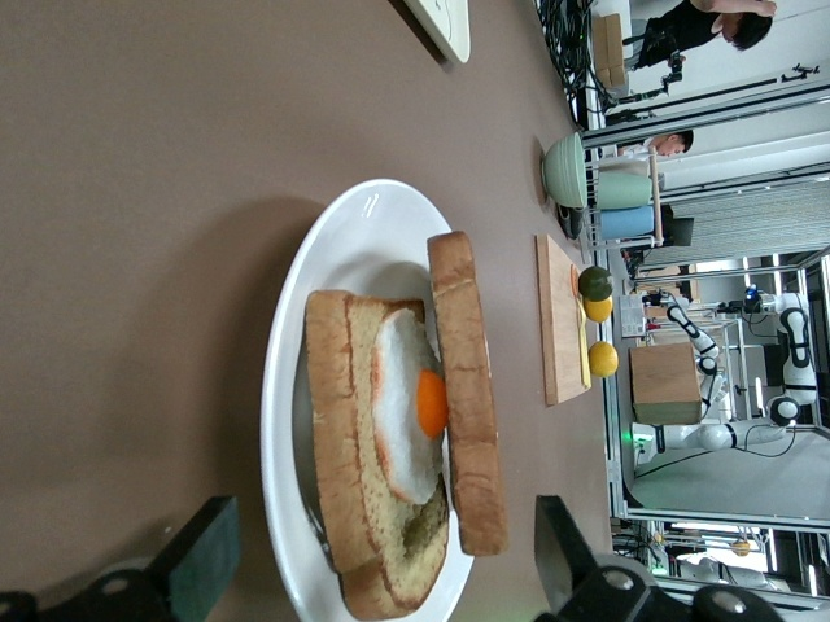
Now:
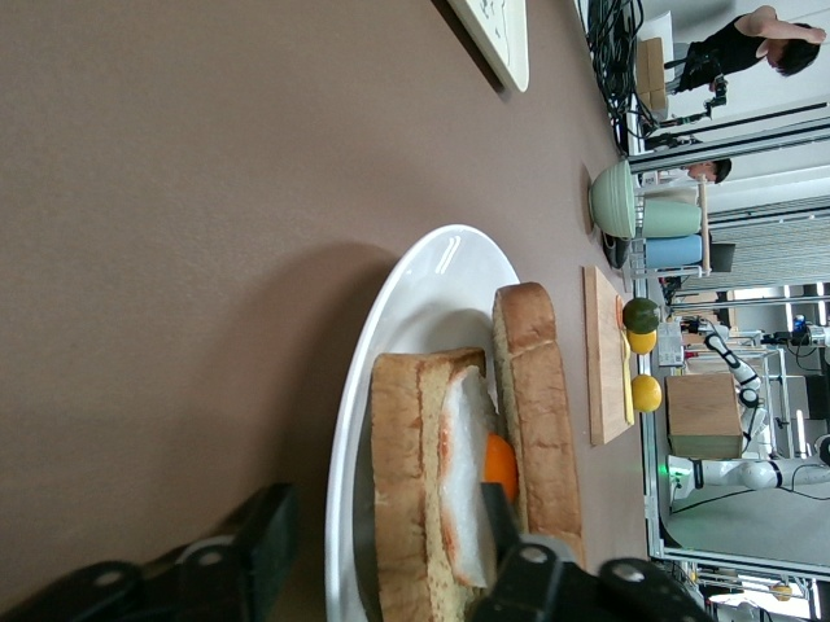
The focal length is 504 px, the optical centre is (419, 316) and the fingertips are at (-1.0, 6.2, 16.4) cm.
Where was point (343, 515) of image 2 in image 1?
[278, 423]
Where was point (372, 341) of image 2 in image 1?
[301, 276]
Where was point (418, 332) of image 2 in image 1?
[357, 280]
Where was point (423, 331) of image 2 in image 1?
[363, 279]
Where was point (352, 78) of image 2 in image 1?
[287, 44]
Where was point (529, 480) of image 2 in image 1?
[451, 399]
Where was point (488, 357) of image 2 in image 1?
[427, 307]
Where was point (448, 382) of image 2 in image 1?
[381, 321]
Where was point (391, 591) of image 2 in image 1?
[329, 497]
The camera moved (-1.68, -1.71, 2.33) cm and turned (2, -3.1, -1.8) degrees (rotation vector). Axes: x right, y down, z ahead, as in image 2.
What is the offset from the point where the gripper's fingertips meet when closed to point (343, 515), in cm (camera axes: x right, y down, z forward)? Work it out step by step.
Same point in image 1: (278, 423)
Lens distortion: small
With the camera's turn undone = (278, 423) rotated by (-2, 3.1, 1.8) degrees = (302, 436)
Parallax in y = 436 - 515 = -79 px
Pixels from centre = 436 - 316 = 120 px
Depth = (focal length * move down - pixels from centre * move ahead) / parallax = (504 * (-1.71) - 120 * 2.33) / (-79) = (-861.84 - 279.6) / (-79) = -1141.44 / (-79) = 14.4 cm
Right of the camera = (x - centre x) * depth / focal length = (343 - 419) * 14.4 / 504 = -2.2 cm
Down from the camera = (y - centre y) * depth / focal length = (515 - 316) * 14.4 / 504 = 5.7 cm
Offset = (right, down, depth) - fingertips = (-2.2, 5.7, 14.4) - (-1.0, 6.2, 16.4) = (-1.2, -0.5, -2.0) cm
Would the fingertips close on that exact spot? yes
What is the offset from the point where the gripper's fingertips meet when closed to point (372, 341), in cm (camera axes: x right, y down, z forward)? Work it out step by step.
Same point in image 1: (301, 276)
Lens distortion: small
With the camera's turn undone = (301, 276) rotated by (-2, 3.1, 1.8) degrees = (331, 291)
Parallax in y = 291 - 341 = -50 px
Pixels from centre = 291 - 316 = -25 px
Depth = (focal length * move down - pixels from centre * move ahead) / parallax = (504 * (-1.71) - (-25) * 2.33) / (-50) = (-861.84 - (-58.25)) / (-50) = -803.59 / (-50) = 16.1 cm
Right of the camera = (x - centre x) * depth / focal length = (372 - 419) * 16.1 / 504 = -1.5 cm
Down from the camera = (y - centre y) * depth / focal length = (341 - 316) * 16.1 / 504 = 0.8 cm
Offset = (right, down, depth) - fingertips = (-1.5, 0.8, 16.1) - (-1.0, 6.2, 16.4) = (-0.5, -5.4, -0.3) cm
Would the fingertips close on that exact spot? no
